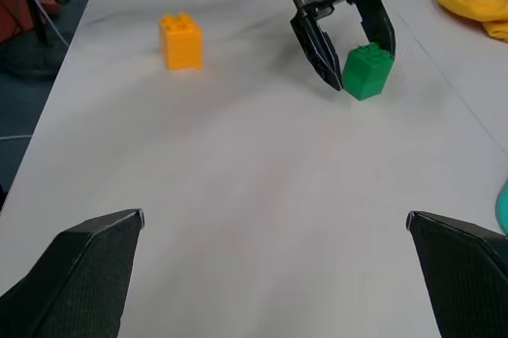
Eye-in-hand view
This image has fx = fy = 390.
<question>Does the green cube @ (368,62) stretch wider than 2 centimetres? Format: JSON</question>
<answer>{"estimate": true}</answer>
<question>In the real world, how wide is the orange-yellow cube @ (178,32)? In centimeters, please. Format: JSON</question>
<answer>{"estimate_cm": 3.8}</answer>
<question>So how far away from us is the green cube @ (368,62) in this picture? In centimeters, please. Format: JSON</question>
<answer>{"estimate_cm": 34.1}</answer>
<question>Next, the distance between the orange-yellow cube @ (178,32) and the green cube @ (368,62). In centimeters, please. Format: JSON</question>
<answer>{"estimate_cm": 17.1}</answer>
